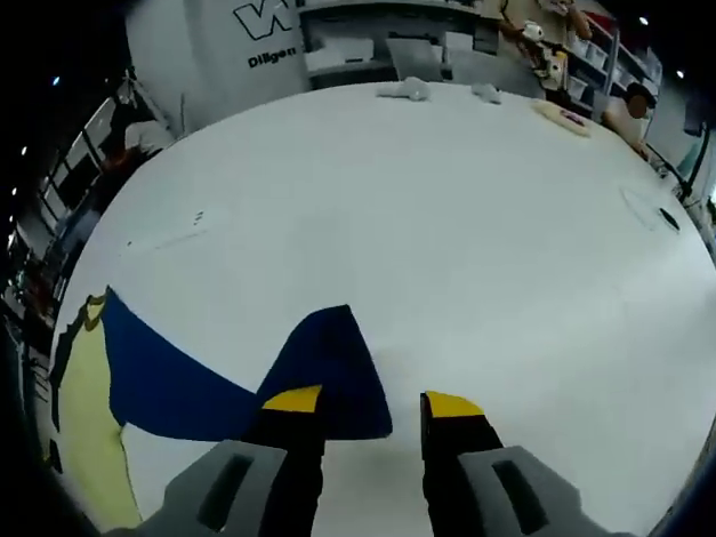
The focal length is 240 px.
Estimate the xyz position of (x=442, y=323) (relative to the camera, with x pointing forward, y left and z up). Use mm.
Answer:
(159, -59, -39)

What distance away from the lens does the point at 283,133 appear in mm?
397

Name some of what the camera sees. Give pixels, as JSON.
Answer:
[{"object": "blue cuff", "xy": [327, 360]}]

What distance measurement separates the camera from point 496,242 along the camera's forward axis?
0.194 meters

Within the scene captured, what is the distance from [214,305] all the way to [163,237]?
19.4 cm

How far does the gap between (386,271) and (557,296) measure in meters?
0.155

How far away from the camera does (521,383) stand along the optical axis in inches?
4.88

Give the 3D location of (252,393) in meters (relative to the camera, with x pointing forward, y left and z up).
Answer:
(0.144, 0.076, -0.088)

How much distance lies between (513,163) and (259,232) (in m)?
0.344

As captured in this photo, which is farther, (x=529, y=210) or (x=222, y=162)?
(x=222, y=162)

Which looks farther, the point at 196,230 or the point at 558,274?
the point at 196,230

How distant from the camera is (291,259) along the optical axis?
208 millimetres

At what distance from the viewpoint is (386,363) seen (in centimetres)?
14.8

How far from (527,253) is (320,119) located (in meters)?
0.434

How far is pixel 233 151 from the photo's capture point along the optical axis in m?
0.392

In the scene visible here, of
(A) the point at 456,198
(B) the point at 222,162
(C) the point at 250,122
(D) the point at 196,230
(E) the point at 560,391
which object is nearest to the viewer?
(E) the point at 560,391

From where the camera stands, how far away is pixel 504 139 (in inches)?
12.45

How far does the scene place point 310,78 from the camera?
1.320 m
